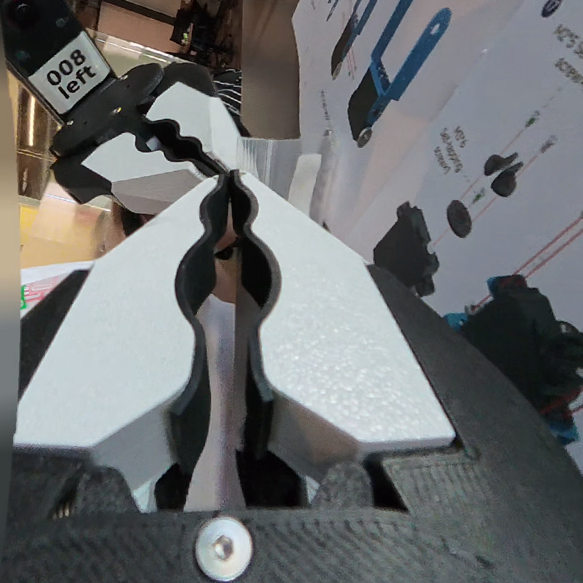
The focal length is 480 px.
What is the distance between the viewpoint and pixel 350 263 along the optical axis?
0.099m

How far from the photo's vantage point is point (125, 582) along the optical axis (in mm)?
51

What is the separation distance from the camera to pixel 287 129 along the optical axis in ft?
0.861

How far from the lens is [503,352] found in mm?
104

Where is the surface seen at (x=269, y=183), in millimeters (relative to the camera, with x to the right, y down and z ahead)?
(-8, -37, 154)

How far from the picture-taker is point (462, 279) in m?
0.117

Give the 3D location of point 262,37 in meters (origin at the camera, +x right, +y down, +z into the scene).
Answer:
(-0.025, -0.216, 0.371)

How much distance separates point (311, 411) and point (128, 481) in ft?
0.094

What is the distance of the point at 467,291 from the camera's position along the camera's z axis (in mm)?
115

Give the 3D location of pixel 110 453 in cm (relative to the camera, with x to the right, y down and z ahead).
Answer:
(-2.5, 2.1, 6.6)

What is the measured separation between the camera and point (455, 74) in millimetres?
128

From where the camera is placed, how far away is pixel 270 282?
9.6 centimetres

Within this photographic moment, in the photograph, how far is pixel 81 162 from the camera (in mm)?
210
